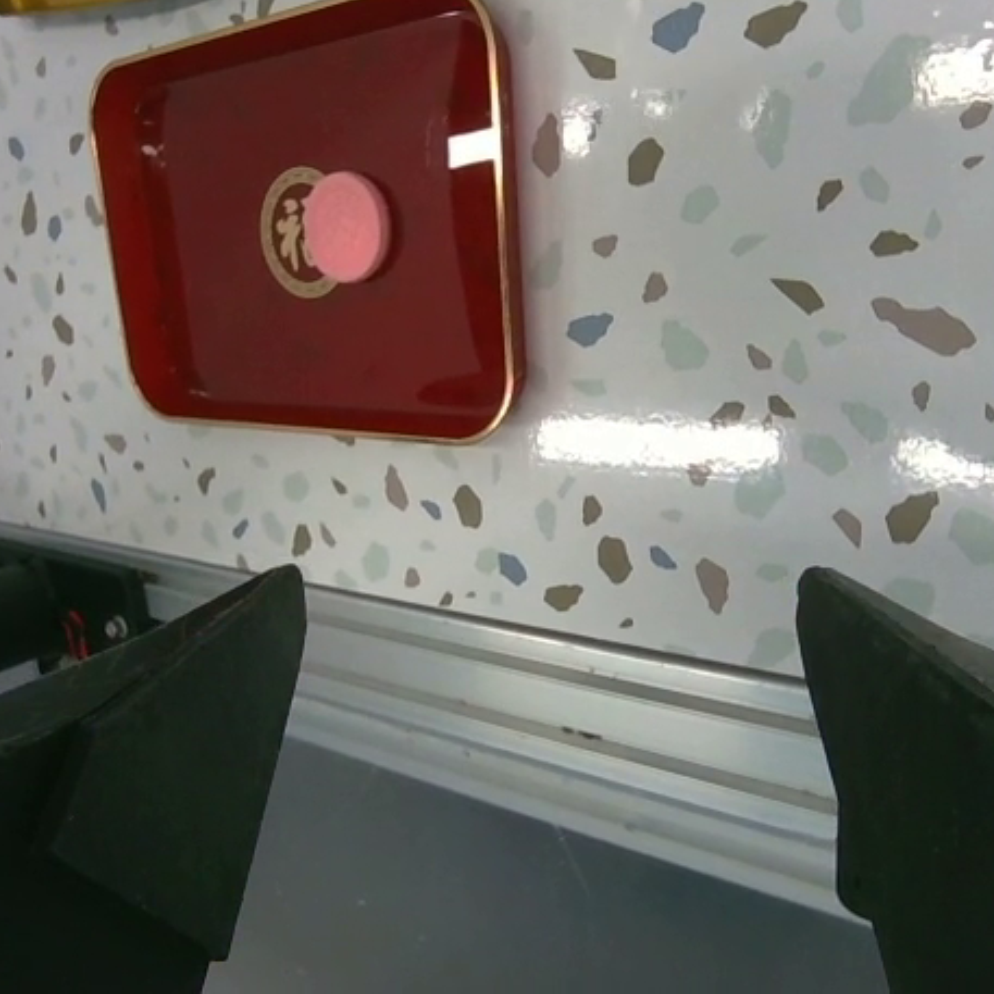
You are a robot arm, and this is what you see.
> If the robot shifts sideways to the camera's left, does it go toward or away from the pink disc?
Toward
> If the gripper closed right now aiming at the pink disc, on which side of the pink disc, from the camera's view, would the gripper close, left or right?
Right
